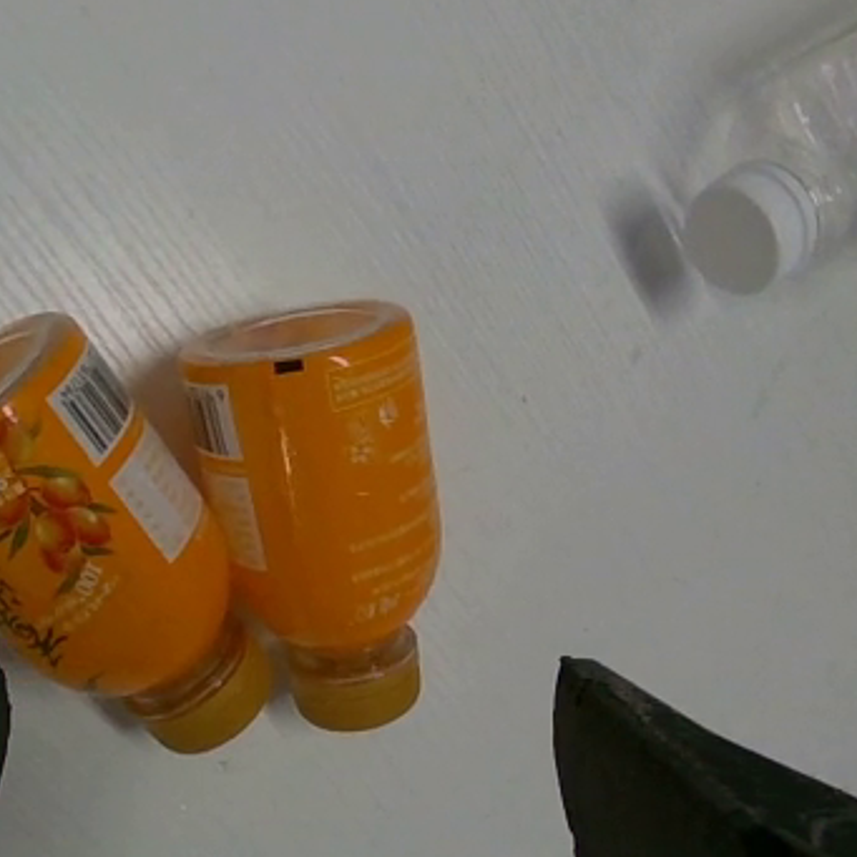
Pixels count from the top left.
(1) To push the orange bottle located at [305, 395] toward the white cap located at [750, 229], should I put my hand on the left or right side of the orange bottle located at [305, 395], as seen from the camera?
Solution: Left.
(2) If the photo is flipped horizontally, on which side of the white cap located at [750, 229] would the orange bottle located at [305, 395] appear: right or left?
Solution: Right.
